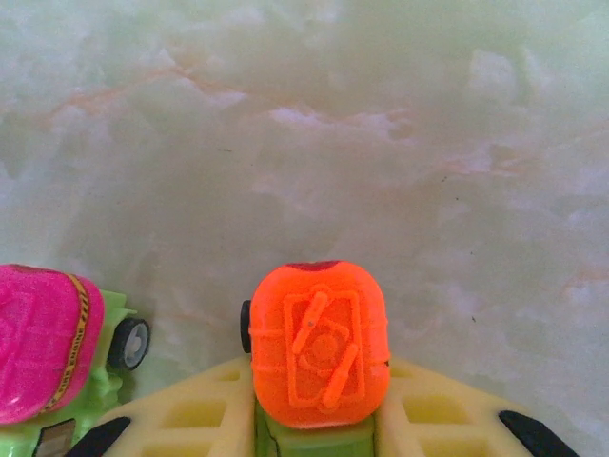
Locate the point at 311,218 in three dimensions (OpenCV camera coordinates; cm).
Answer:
(0.1, -0.3, 10.3)

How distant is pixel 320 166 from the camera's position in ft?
0.346

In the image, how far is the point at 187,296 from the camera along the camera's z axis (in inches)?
4.00

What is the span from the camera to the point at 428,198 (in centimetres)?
10.3

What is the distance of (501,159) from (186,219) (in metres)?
0.091

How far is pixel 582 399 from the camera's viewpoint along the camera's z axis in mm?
95

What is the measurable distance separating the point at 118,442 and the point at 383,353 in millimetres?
45

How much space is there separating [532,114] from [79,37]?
0.453ft

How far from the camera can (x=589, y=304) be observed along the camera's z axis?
98mm

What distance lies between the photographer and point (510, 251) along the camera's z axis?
10.0 centimetres

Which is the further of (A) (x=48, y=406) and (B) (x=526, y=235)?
(B) (x=526, y=235)

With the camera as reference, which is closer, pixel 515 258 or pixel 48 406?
pixel 48 406

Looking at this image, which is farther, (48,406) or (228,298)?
(228,298)

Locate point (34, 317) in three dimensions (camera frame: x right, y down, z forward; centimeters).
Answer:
(-5.2, 1.7, 7.0)

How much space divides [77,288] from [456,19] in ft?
0.408

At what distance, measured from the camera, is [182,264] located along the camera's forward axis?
0.103 metres

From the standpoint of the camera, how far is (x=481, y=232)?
10.1 cm

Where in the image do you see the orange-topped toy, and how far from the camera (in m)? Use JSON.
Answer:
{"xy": [320, 345], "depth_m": 0.063}
